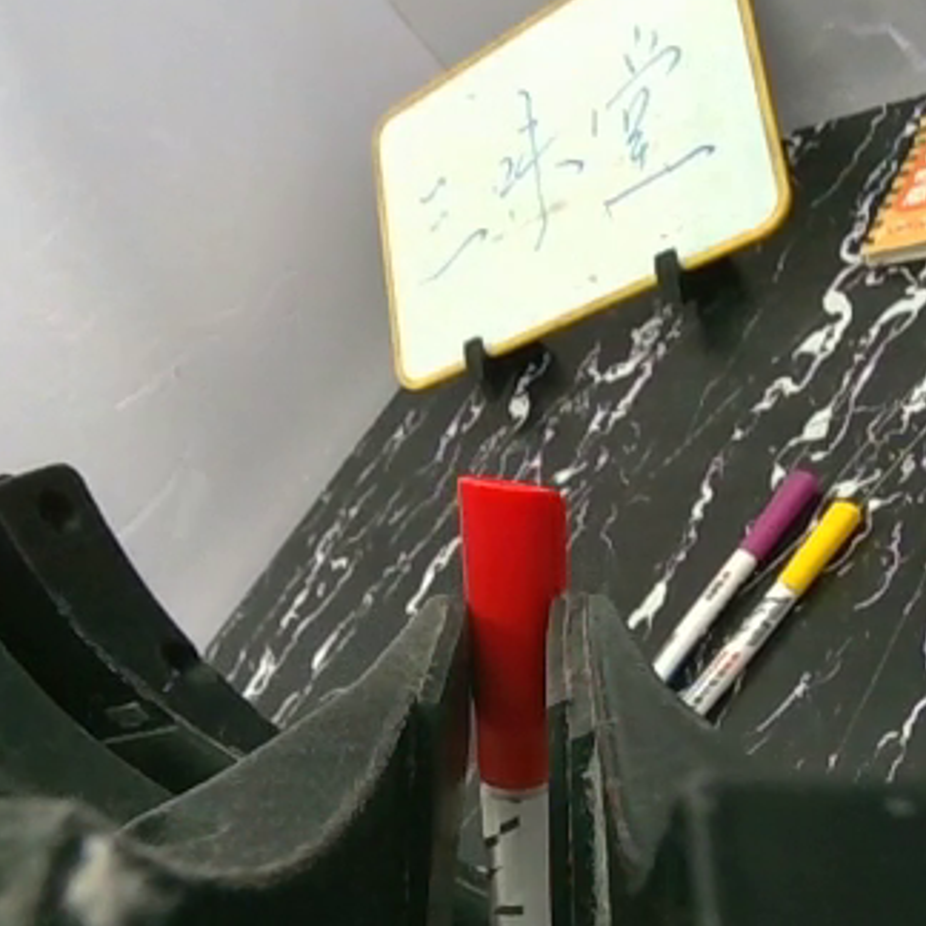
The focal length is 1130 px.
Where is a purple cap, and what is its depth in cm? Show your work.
Pixel: (795, 495)
Edge pixels: (752, 554), (812, 474)
Apparent span = √((812 − 752)² + (554 − 474)²) = 100 px
Physical span ≈ 4.2 cm
Distance = focal length × physical span / apparent span = 1130 × 4.2 / 100 = 47.5 cm
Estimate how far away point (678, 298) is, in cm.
61.2
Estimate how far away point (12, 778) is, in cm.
15.0
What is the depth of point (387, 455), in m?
0.778
